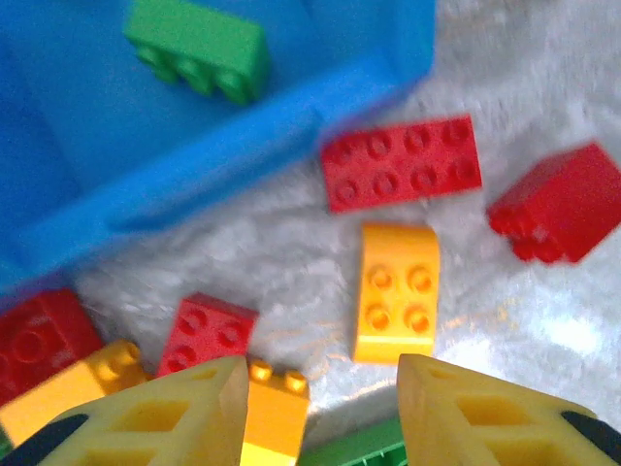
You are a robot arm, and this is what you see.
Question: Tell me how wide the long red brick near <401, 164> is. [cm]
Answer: 3.1 centimeters

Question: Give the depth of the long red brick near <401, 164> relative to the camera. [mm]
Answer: 155 millimeters

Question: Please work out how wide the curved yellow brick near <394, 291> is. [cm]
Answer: 3.3 centimeters

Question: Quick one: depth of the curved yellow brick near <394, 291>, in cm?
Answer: 15.5 centimeters

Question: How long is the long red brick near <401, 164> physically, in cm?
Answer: 6.3 centimeters

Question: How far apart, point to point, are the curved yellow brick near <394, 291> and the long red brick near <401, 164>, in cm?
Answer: 5.2 centimeters

